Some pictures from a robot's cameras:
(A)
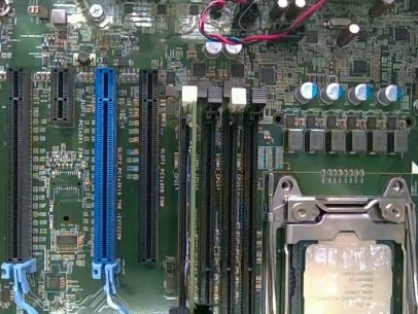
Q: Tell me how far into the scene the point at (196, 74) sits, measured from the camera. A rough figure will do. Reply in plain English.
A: From where the picture was taken, the point at (196, 74) is about 201 millimetres away.
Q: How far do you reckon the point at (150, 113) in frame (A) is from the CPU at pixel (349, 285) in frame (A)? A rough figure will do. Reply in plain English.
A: Going straight from the point at (150, 113) in frame (A) to the CPU at pixel (349, 285) in frame (A) covers 127 millimetres.
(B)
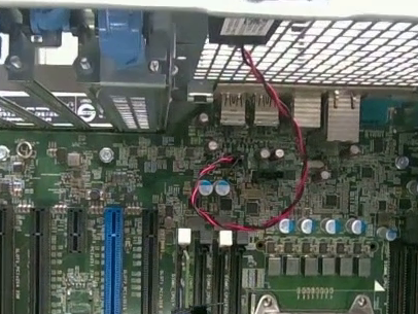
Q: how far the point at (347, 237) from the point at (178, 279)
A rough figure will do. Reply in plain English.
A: The 3D distance between the point at (347, 237) and the point at (178, 279) comes to 101 millimetres.
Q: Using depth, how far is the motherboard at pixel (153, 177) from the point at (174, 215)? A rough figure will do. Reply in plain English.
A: The real-world distance between the motherboard at pixel (153, 177) and the point at (174, 215) is approximately 25 millimetres.
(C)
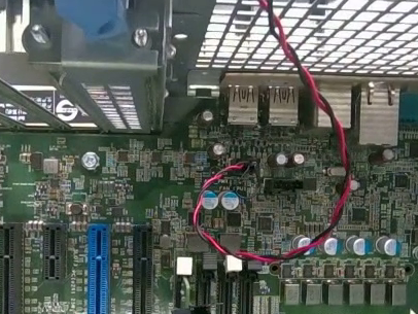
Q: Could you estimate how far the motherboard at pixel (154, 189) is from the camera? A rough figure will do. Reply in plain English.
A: The motherboard at pixel (154, 189) is at a depth of 190 millimetres.
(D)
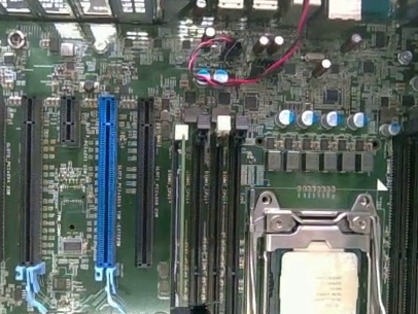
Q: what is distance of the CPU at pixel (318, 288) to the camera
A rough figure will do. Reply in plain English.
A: The CPU at pixel (318, 288) lies at roughly 222 millimetres from the camera.
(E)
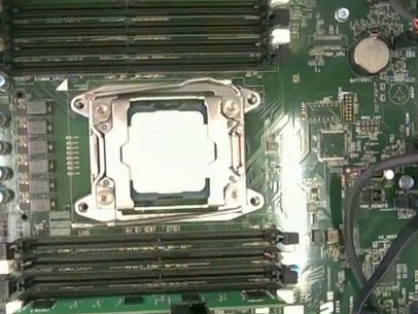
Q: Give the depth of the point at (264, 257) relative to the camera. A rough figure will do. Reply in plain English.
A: Measured from the camera, the point at (264, 257) is 223 millimetres away.
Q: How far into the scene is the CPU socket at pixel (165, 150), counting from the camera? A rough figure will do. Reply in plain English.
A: Relative to the camera, the CPU socket at pixel (165, 150) sits at a depth of 216 millimetres.
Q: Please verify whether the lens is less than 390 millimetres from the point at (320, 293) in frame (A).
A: Yes.
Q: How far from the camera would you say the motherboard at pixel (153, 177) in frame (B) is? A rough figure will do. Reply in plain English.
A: In camera coordinates, the motherboard at pixel (153, 177) in frame (B) has a depth of 228 millimetres.
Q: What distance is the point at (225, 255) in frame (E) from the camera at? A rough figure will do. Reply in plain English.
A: In camera coordinates, the point at (225, 255) in frame (E) has a depth of 221 millimetres.
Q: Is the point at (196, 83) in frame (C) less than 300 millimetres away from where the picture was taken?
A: Yes.
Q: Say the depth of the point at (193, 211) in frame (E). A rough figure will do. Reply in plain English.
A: The point at (193, 211) in frame (E) is at a depth of 220 millimetres.
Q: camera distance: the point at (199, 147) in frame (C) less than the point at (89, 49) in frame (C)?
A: No.
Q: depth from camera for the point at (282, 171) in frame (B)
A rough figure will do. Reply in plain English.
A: The depth of the point at (282, 171) in frame (B) is 237 millimetres.
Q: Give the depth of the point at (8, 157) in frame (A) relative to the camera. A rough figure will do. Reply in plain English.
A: Relative to the camera, the point at (8, 157) in frame (A) sits at a depth of 186 millimetres.
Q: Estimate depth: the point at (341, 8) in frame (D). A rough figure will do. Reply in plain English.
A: The distance from the camera to the point at (341, 8) in frame (D) is 210 millimetres.
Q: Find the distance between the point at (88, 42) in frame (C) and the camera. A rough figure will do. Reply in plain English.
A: In camera coordinates, the point at (88, 42) in frame (C) has a depth of 81 millimetres.
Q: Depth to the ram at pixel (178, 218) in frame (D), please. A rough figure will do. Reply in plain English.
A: Relative to the camera, the ram at pixel (178, 218) in frame (D) sits at a depth of 220 millimetres.
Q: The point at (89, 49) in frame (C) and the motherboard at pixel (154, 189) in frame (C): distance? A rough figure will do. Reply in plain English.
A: Taking depth into account, the point at (89, 49) in frame (C) and the motherboard at pixel (154, 189) in frame (C) are 114 millimetres apart.
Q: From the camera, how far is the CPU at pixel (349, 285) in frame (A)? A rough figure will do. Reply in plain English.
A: The CPU at pixel (349, 285) in frame (A) appears at a camera distance of 196 millimetres.
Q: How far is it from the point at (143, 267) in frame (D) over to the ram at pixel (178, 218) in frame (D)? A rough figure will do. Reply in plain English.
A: The distance separating the point at (143, 267) in frame (D) and the ram at pixel (178, 218) in frame (D) is roughly 33 millimetres.
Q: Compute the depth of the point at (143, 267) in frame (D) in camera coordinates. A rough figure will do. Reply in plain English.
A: The scene depth at the point at (143, 267) in frame (D) is 210 millimetres.
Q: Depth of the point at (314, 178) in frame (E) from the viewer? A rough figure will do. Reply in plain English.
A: Along the camera's viewing axis, the point at (314, 178) in frame (E) is 232 millimetres out.
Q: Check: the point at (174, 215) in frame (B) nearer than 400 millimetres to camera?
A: Yes.
